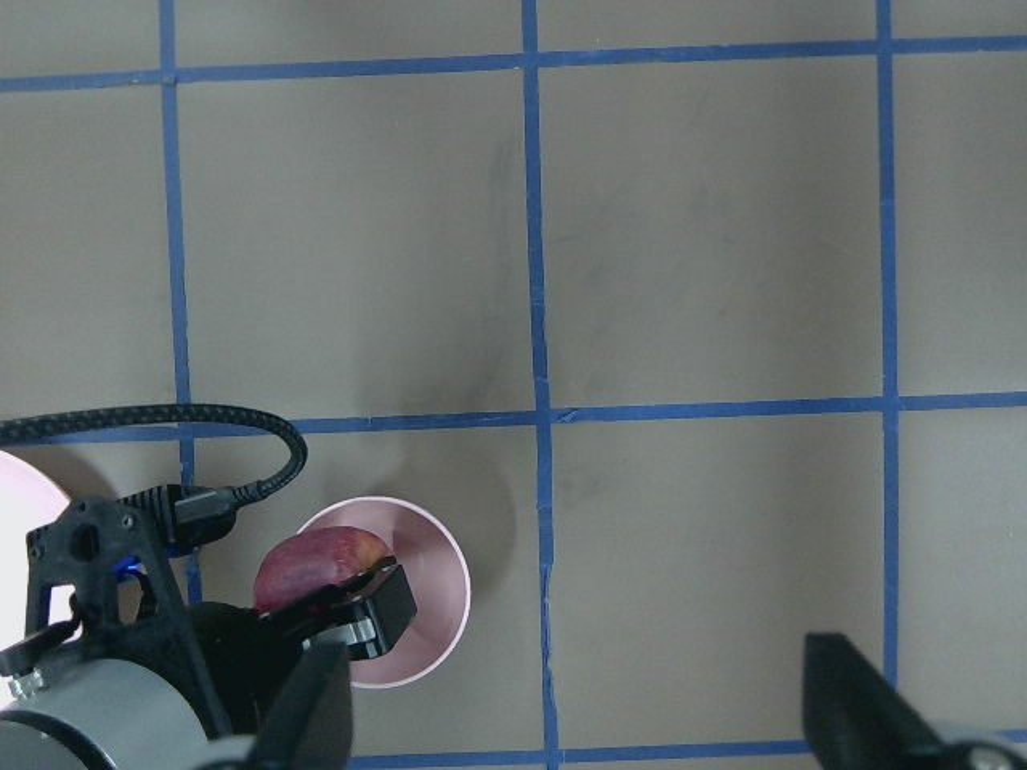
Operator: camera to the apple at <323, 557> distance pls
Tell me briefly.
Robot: The apple at <323, 557> lies at roughly 36.4 cm from the camera.
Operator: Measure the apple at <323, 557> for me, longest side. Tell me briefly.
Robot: End to end, the apple at <323, 557> spans about 6.9 cm.
